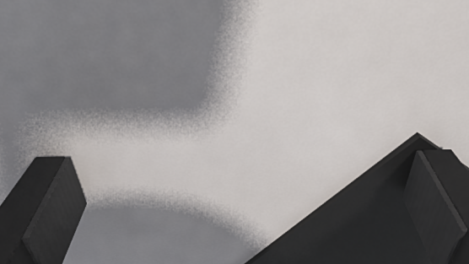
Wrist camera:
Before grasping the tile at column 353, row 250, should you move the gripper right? yes
